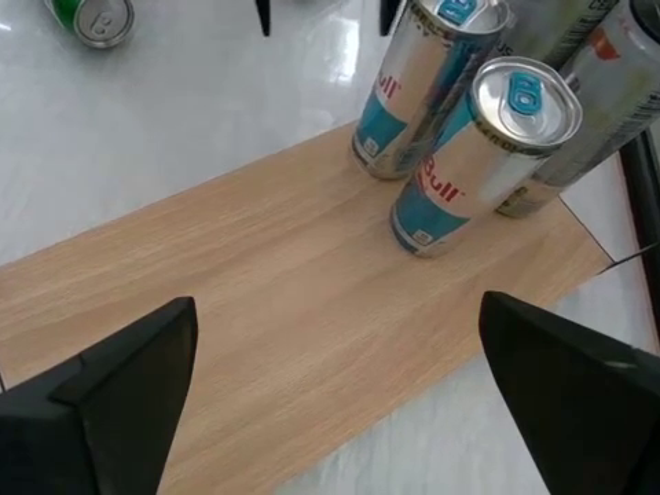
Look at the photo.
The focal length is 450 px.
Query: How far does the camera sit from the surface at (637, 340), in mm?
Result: 380
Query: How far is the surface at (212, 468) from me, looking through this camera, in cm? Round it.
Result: 24
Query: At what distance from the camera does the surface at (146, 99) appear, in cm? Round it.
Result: 38
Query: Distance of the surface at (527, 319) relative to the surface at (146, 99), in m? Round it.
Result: 0.38
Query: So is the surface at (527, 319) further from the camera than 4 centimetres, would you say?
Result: Yes
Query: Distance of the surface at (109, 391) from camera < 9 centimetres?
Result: Yes
